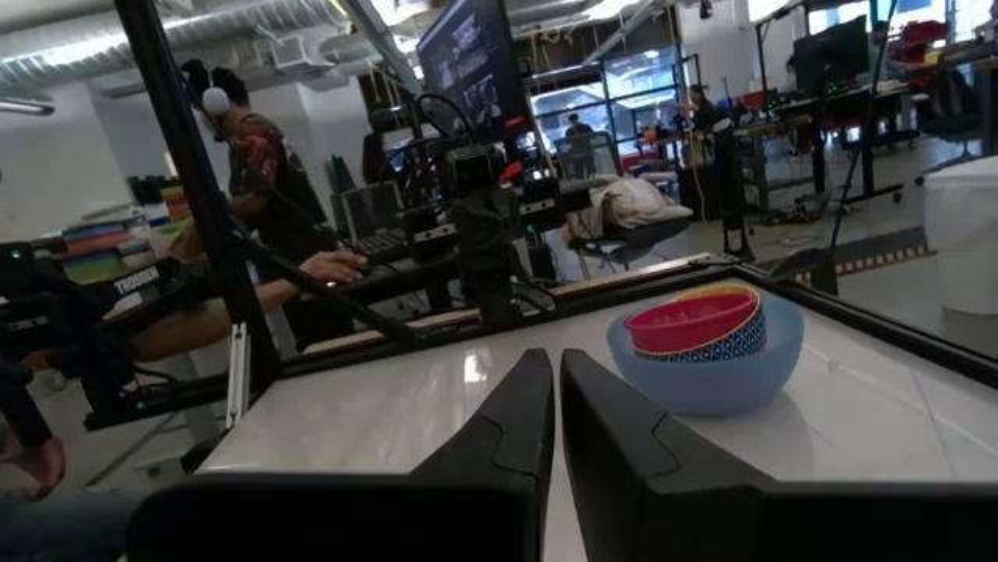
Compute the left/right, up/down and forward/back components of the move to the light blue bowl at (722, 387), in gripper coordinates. Right 16.2 cm; down 15.9 cm; forward 24.4 cm.
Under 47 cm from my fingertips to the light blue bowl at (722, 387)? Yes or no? Yes.
